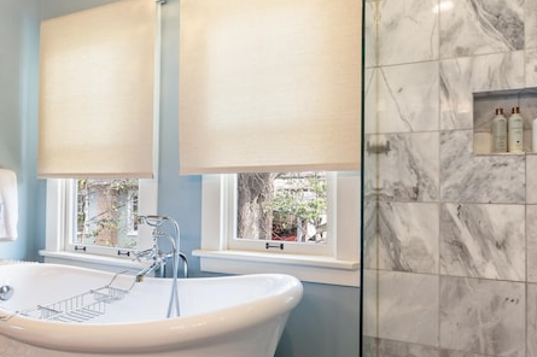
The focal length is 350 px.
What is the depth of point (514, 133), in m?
1.48
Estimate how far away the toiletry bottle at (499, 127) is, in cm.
150.8
